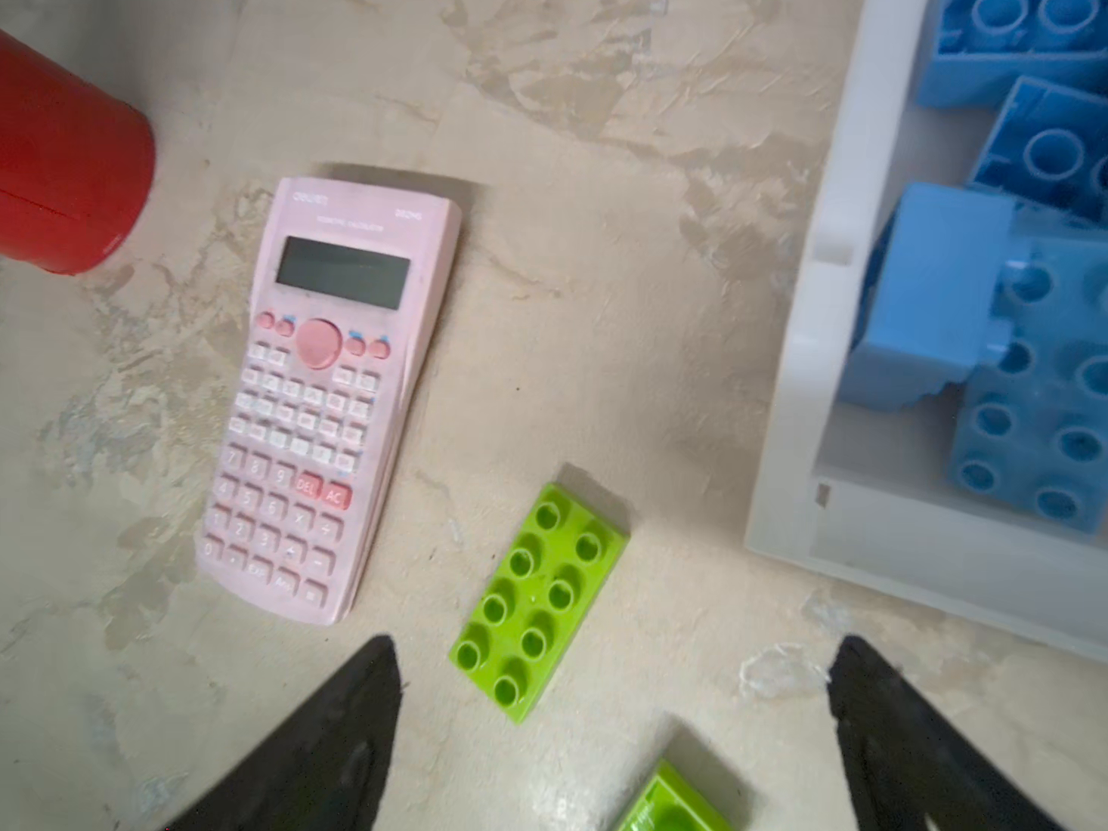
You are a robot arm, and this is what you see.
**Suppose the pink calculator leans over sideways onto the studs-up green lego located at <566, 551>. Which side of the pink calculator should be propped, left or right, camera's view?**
right

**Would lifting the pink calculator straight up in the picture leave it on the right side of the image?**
no

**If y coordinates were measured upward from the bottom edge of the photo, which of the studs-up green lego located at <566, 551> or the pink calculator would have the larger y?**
the pink calculator

